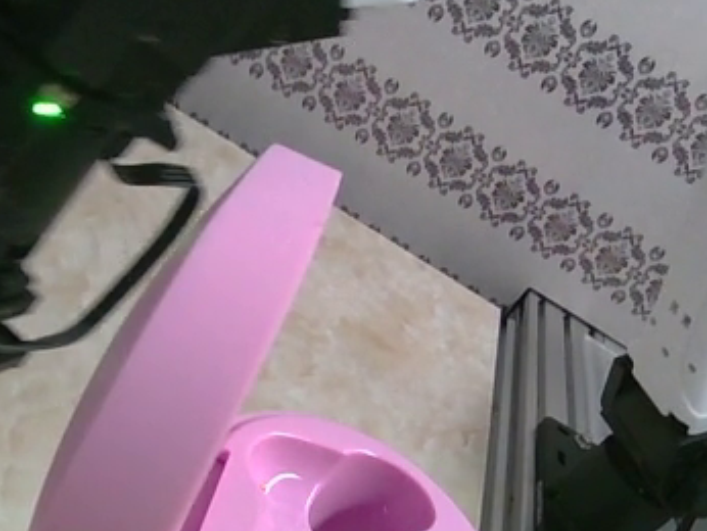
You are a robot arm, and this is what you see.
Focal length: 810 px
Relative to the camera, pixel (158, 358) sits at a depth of 61 mm.
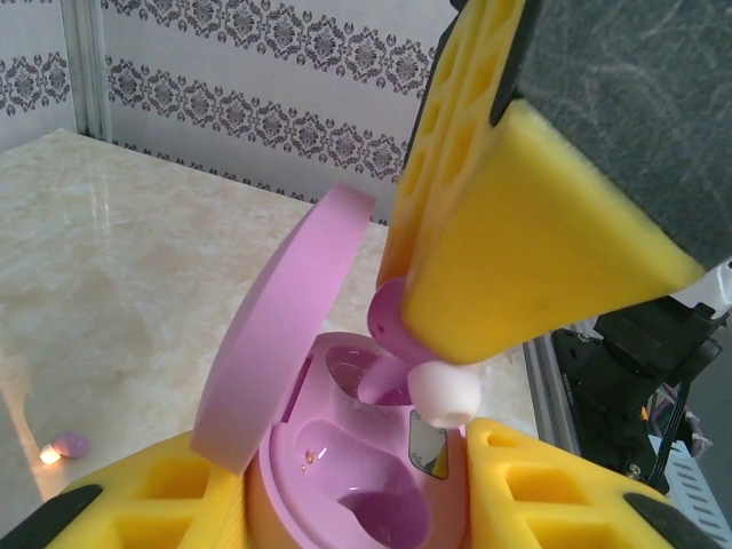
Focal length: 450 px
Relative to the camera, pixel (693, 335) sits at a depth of 350 mm.
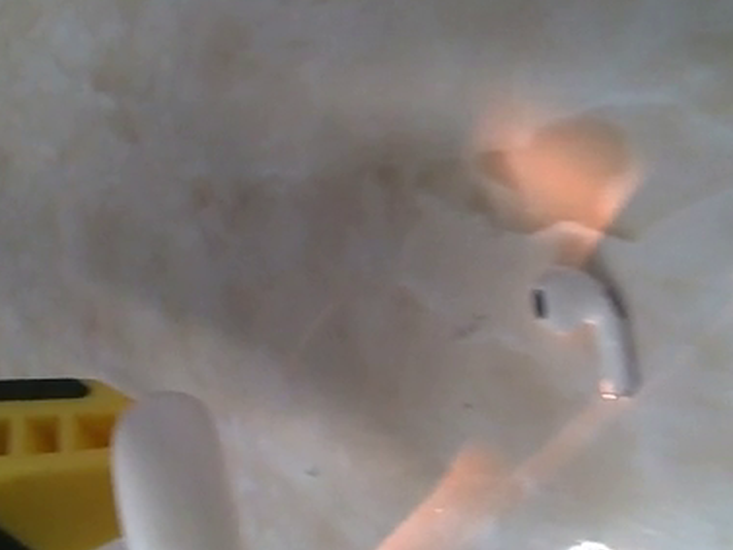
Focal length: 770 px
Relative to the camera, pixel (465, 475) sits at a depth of 207 mm.
